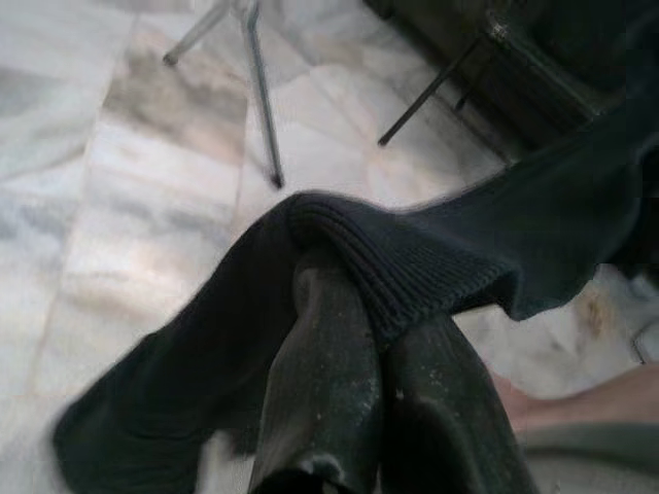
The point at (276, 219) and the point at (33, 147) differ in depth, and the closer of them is the point at (276, 219).
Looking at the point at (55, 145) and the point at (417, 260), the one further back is the point at (55, 145).
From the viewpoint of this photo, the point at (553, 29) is eighty-four centimetres away.
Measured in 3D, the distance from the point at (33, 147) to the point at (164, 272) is thirty-five centimetres.
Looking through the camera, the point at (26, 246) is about sixty-six centimetres away.
